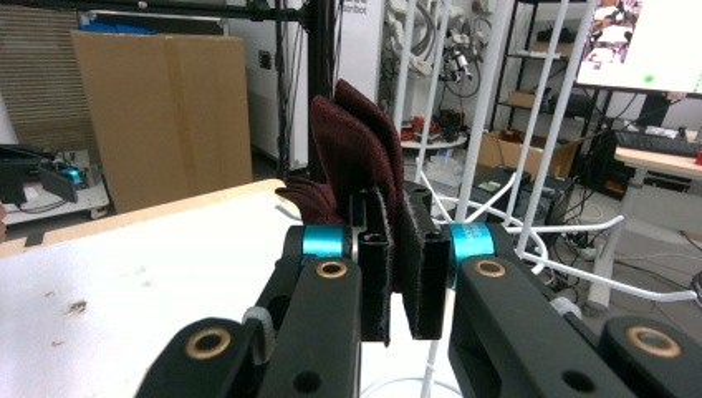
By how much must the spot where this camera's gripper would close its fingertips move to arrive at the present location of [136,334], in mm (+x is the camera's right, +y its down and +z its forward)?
(-245, 140, 281)

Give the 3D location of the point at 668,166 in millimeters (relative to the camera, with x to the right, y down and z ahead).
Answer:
(908, -95, 1018)

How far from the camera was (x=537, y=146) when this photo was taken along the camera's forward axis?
2.481 m

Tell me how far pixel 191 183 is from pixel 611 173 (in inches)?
105.62

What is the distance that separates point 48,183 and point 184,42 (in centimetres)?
176.5

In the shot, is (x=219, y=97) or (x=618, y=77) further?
(x=219, y=97)

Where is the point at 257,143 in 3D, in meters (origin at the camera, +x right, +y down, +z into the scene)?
(-0.694, -0.422, 2.689)

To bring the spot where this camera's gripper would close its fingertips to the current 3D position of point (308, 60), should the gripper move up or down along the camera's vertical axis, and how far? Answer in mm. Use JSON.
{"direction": "up", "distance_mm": 562}

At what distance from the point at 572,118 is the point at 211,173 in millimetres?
2520

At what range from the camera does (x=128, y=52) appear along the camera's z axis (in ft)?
5.436

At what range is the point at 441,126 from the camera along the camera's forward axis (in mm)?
3257

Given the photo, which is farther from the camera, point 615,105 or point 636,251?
point 615,105

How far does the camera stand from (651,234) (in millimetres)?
1934

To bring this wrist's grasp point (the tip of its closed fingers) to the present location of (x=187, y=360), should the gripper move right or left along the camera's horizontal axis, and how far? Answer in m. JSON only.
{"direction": "left", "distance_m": 0.032}

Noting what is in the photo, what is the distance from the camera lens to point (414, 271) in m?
0.088

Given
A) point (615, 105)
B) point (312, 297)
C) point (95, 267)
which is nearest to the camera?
point (312, 297)

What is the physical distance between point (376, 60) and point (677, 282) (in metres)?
2.136

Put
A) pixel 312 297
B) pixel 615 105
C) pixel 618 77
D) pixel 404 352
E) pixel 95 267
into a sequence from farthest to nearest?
pixel 615 105
pixel 618 77
pixel 95 267
pixel 404 352
pixel 312 297

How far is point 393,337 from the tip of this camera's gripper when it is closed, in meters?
0.326

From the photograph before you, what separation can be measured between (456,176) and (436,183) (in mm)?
192

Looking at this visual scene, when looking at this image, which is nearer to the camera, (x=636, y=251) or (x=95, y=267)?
(x=95, y=267)

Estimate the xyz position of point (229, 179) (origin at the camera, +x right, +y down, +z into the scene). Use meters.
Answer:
(-0.734, -0.121, 2.181)

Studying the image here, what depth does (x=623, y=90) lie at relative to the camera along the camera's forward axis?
1306 millimetres

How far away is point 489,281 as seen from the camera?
0.223ft

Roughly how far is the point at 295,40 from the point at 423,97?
188.4cm

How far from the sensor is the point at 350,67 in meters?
2.508

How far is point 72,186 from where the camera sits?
31.1 centimetres
